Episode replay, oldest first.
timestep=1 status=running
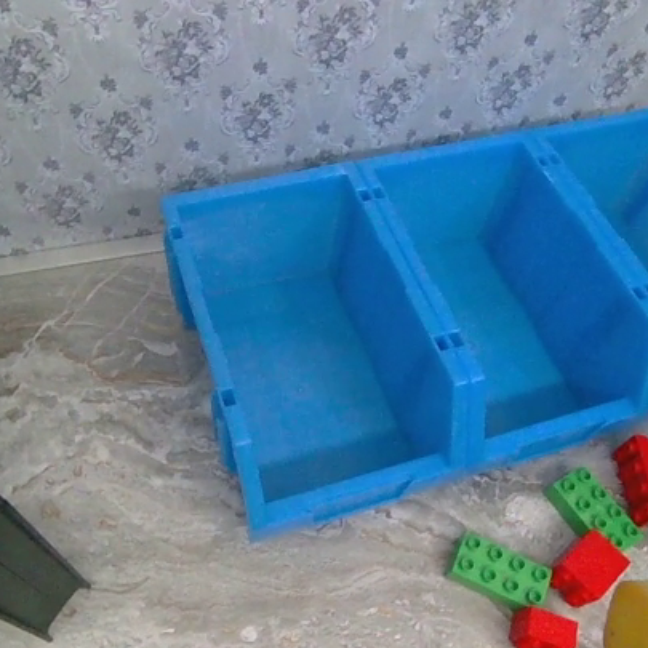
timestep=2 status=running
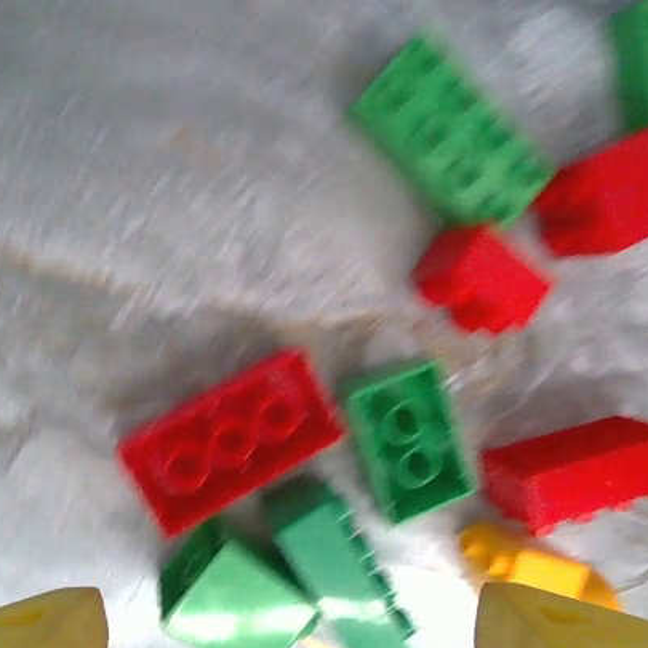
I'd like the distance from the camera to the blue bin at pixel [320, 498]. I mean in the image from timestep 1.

16.1 inches

